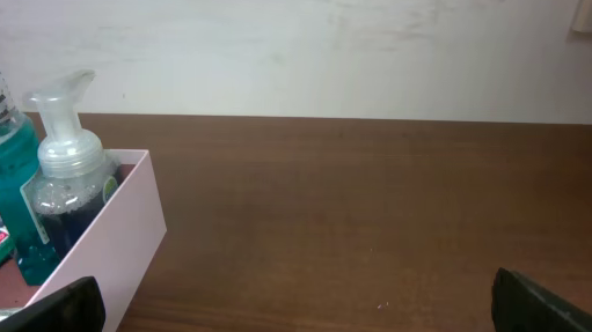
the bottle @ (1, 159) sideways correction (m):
0.199 to the left
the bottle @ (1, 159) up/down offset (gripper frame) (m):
0.038 down
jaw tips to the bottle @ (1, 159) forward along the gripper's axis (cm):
16.6
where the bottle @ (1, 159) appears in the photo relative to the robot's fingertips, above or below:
above
